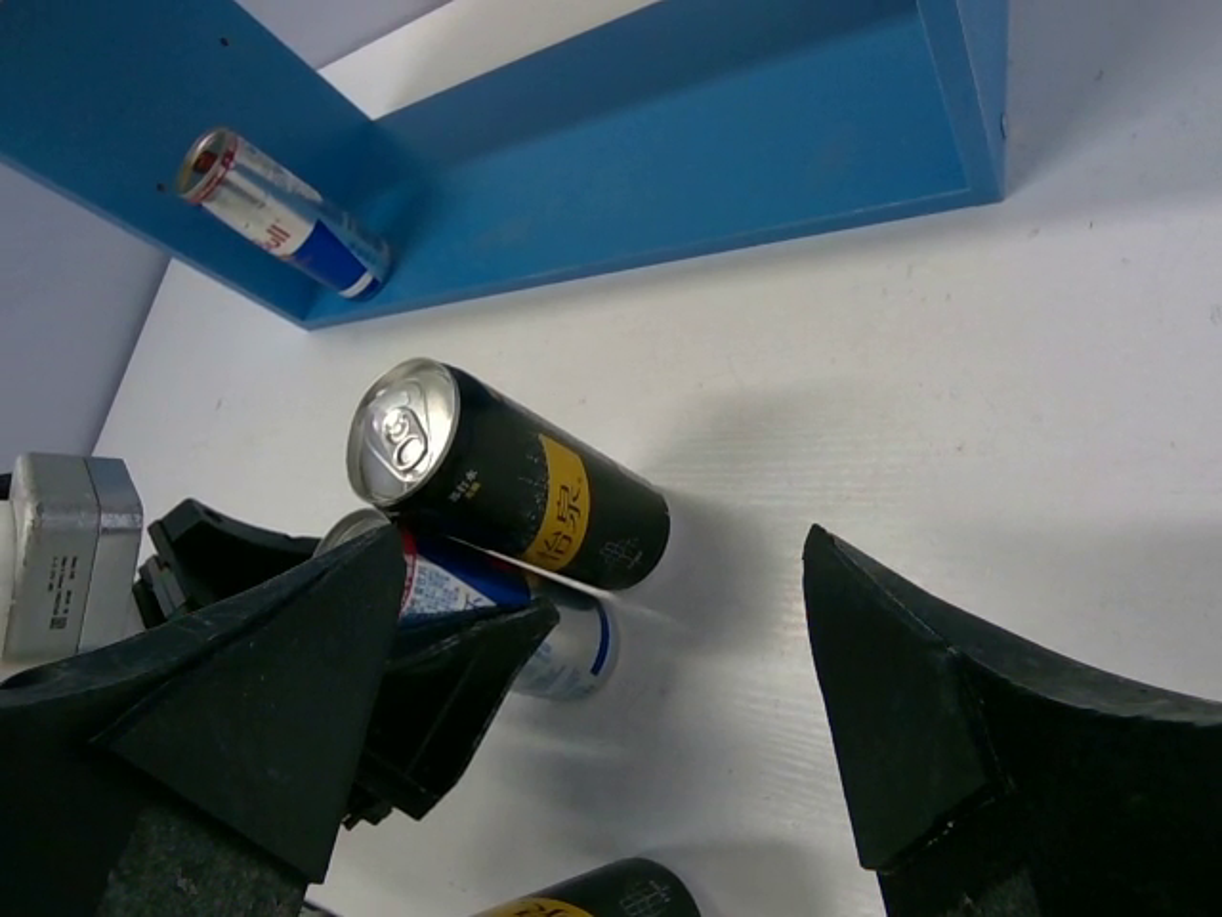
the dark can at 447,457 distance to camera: 24.2 cm
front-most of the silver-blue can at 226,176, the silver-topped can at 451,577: The silver-topped can
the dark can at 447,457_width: 5.3 cm
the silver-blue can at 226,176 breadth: 5.3 cm
